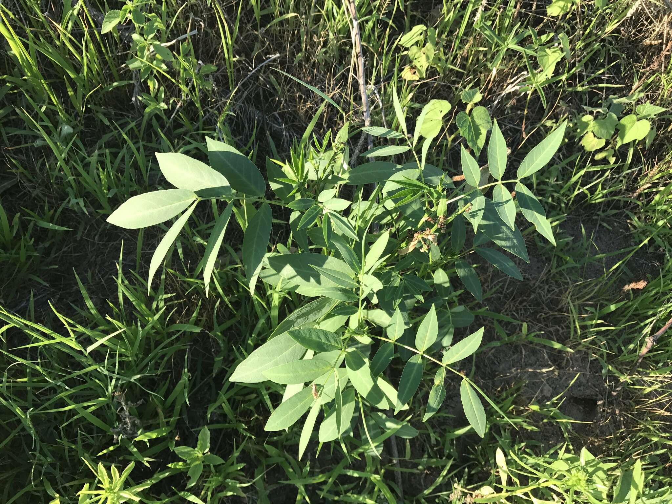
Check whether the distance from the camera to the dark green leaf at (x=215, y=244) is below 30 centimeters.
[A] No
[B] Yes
[A]
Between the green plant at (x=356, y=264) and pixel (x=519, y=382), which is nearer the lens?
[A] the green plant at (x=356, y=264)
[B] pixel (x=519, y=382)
[A]
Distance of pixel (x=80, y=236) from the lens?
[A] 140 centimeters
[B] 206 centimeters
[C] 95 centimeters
[C]
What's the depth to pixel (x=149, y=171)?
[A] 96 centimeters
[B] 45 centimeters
[A]
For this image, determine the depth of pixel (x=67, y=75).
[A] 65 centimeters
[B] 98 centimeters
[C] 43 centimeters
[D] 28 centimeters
[B]
